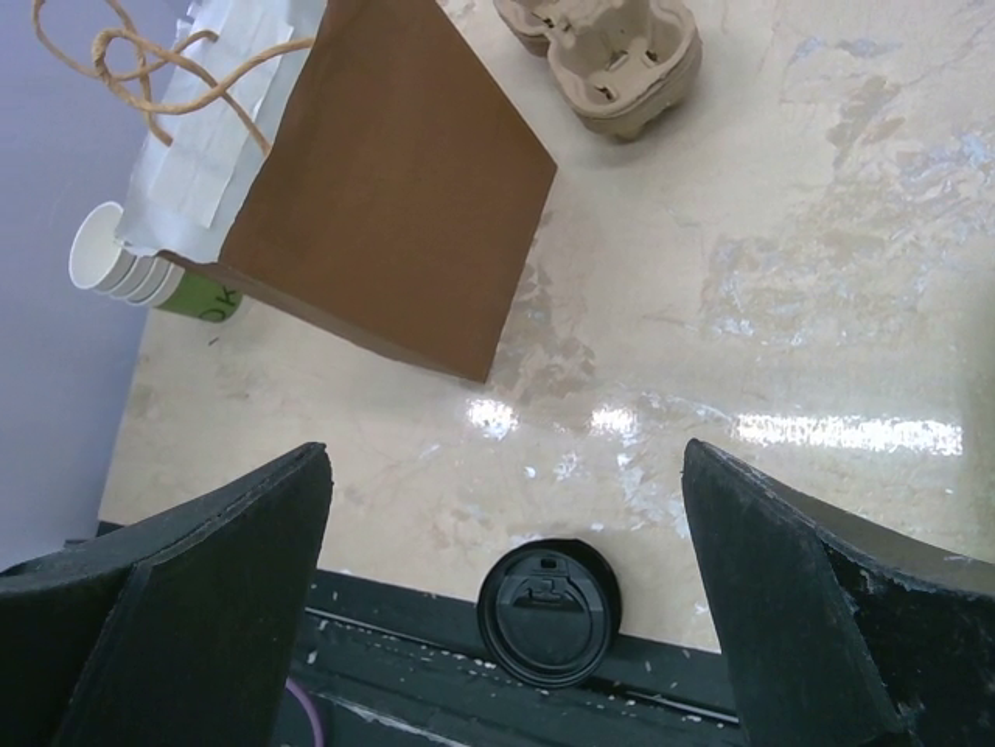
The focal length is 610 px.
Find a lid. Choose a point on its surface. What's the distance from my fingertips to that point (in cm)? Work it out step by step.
Where the fingertips would meet: at (504, 456), depth ≈ 14.9 cm
Lid: at (551, 599), depth ≈ 41.3 cm
Forward = object depth - fingertip depth = 41.3 - 14.9 = 26.4 cm
Right of the fingertips ≈ 2.9 cm
Down from the fingertips ≈ 12.9 cm
Total distance = sqrt(forward^2 + right^2 + down^2) = sqrt(26.4^2 + 2.9^2 + 12.9^2) = 29.5 cm
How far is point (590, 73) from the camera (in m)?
0.512
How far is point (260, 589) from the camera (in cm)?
10.8
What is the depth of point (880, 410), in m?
0.392
